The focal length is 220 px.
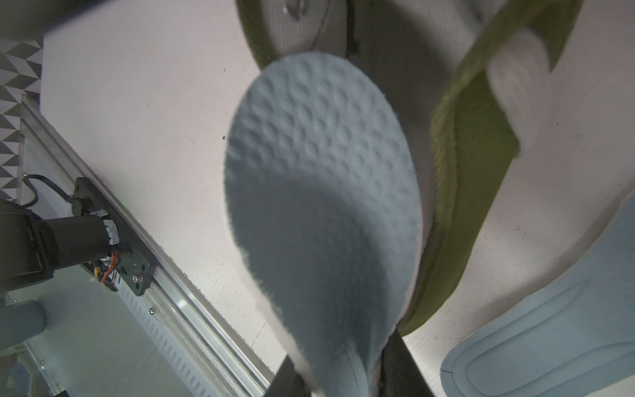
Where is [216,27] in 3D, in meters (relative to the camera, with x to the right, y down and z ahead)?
(-0.108, -0.163, 0.221)

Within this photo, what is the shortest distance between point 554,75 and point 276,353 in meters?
0.314

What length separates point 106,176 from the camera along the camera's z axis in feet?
1.078

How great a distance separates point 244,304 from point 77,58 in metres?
0.406

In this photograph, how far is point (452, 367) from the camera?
169 millimetres

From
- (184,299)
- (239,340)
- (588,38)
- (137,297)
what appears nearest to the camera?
(588,38)

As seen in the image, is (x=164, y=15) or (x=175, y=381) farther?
(x=175, y=381)

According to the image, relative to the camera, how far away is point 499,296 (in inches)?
6.10

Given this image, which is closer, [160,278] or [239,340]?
[239,340]

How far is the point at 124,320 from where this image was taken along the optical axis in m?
0.351

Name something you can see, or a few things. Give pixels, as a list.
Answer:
- insole [319, 193]

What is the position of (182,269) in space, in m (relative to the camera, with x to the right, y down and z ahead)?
(-0.183, 0.079, 0.286)

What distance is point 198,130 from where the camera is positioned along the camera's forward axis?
0.248m

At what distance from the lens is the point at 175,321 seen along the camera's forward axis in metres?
0.305

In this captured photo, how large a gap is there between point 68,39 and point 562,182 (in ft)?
1.936

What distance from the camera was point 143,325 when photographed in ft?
1.093

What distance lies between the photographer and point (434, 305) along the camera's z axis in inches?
6.20

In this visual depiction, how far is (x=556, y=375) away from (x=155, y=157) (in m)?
0.420
